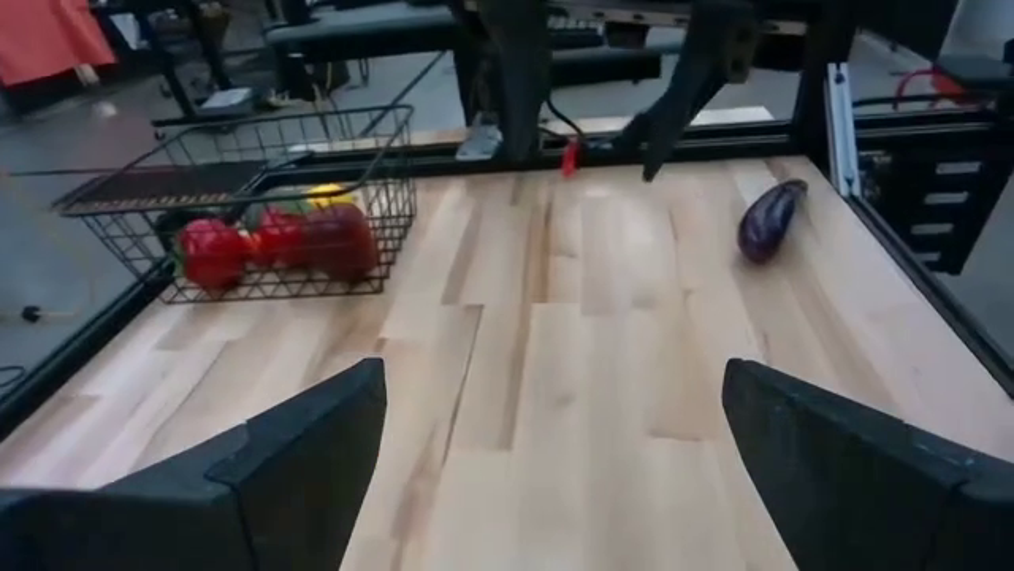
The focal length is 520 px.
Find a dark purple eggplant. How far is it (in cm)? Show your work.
Location: (766, 221)
Opposite edges: (749, 207), (787, 226)
Span in the image = √((787 - 749)² + (226 - 207)²) = 42 px
True span ≈ 3.8 cm
Depth = focal length × true span / span in the image = 520 × 3.8 / 42 = 47.0 cm
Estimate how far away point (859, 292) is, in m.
0.422
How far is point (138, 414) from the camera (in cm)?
40.5
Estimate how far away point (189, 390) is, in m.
0.420
